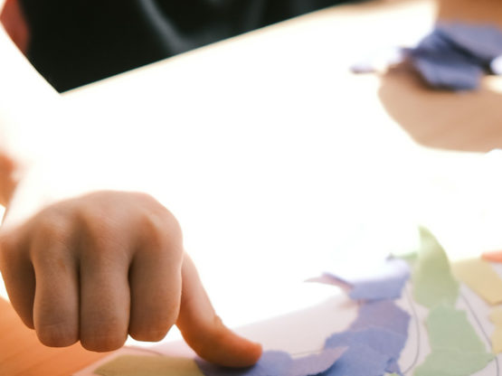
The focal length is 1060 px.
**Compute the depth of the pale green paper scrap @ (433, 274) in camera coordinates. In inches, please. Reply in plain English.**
In this image, the depth of the pale green paper scrap @ (433, 274) is roughly 15.1 inches.

